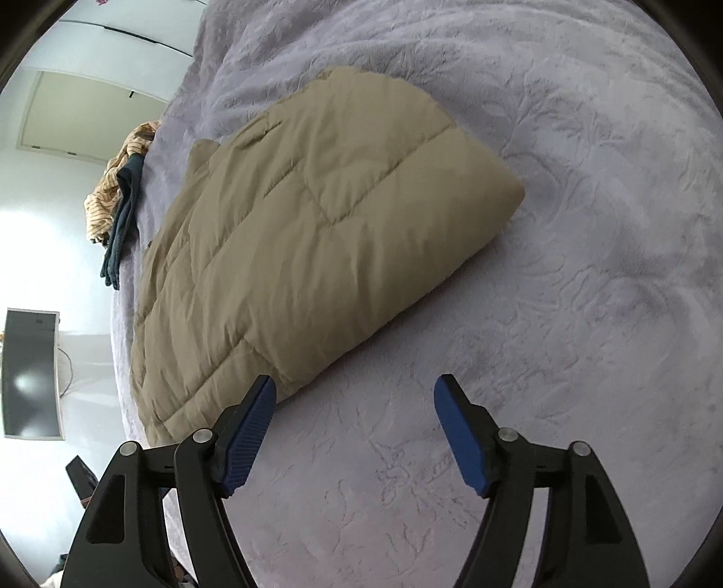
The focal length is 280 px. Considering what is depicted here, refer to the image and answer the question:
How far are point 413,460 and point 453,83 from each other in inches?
11.23

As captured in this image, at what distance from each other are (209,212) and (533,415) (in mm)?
270

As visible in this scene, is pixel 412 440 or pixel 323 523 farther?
pixel 323 523

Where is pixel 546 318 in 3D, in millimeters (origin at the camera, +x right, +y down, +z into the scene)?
(104, 6, 128)

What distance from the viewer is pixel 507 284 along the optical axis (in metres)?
0.143

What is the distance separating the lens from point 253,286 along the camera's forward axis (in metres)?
0.162

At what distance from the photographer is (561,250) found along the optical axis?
0.407ft

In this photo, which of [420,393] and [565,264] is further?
[420,393]

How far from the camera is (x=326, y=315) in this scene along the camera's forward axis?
0.152 metres

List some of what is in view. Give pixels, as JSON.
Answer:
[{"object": "dark screen", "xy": [30, 373]}]

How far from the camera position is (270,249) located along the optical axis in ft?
0.527

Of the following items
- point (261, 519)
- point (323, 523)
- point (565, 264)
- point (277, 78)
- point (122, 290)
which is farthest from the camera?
point (122, 290)

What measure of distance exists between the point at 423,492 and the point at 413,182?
189 millimetres

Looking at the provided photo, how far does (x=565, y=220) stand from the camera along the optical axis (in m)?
0.122

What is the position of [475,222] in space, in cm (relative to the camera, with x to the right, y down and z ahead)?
(6.0, -4.4, 12.8)

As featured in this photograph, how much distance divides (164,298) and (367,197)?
0.729 feet

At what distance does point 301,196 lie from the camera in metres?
0.159

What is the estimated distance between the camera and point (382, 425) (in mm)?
174
